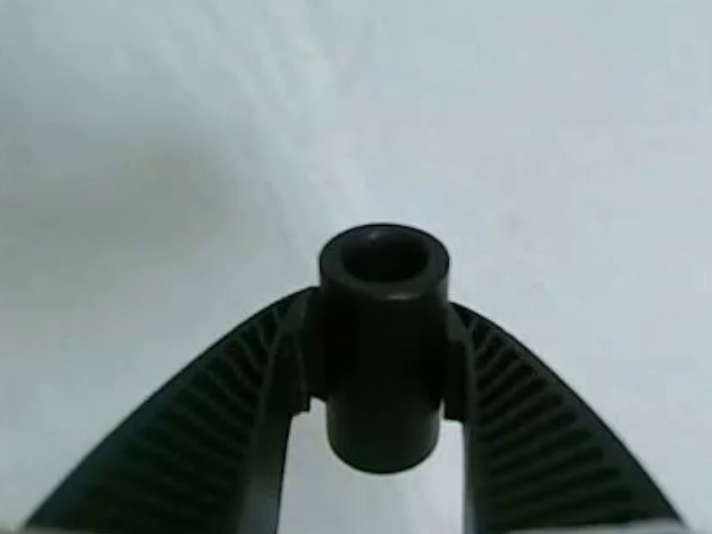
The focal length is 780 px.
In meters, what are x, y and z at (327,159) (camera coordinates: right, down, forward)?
(-0.007, -0.026, 0.188)

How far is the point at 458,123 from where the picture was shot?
0.607 feet

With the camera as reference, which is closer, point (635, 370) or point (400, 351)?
point (400, 351)

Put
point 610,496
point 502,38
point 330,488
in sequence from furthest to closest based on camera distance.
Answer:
1. point 330,488
2. point 502,38
3. point 610,496

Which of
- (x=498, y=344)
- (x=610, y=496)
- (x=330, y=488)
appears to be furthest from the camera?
(x=330, y=488)

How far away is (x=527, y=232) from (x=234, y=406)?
10.7 centimetres

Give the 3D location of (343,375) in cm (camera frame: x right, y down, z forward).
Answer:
(-0.2, 1.8, 12.8)

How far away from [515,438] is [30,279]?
0.14 meters

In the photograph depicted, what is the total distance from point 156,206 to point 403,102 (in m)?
0.07

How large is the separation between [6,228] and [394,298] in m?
0.12

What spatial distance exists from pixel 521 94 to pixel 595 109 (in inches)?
0.73

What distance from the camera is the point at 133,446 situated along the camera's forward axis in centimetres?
9.8

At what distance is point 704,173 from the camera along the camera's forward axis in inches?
7.29

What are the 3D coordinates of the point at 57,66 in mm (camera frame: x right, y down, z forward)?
(-70, -47, 186)

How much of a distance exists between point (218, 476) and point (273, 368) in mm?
23

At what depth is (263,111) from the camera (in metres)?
0.19

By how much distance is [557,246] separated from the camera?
191 mm

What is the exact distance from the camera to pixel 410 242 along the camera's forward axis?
0.431ft

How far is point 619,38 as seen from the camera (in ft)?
0.59

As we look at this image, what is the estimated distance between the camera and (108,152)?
190 millimetres

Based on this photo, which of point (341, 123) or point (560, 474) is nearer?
point (560, 474)

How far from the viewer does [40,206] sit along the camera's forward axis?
0.636ft

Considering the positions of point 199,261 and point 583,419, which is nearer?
point 583,419
